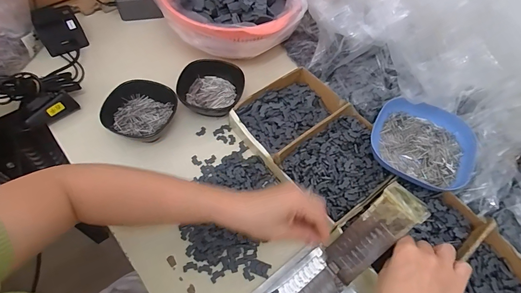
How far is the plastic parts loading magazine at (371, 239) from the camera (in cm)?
39.8
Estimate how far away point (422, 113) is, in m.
0.456
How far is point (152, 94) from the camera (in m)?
0.498
